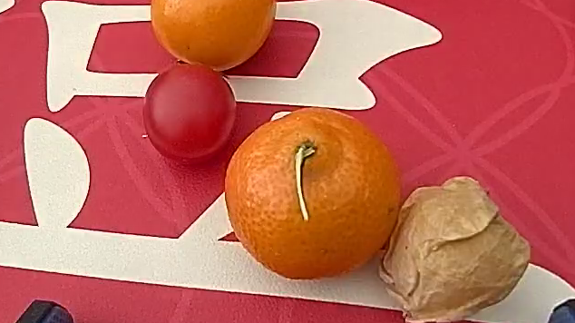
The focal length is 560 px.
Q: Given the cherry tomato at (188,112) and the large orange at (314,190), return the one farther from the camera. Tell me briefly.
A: It's the cherry tomato.
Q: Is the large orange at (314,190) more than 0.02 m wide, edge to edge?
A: Yes.
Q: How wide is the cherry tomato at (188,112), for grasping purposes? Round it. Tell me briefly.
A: roughly 0.02 m
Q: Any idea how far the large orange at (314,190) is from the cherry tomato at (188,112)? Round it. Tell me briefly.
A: Roughly 0.04 m in a straight line.
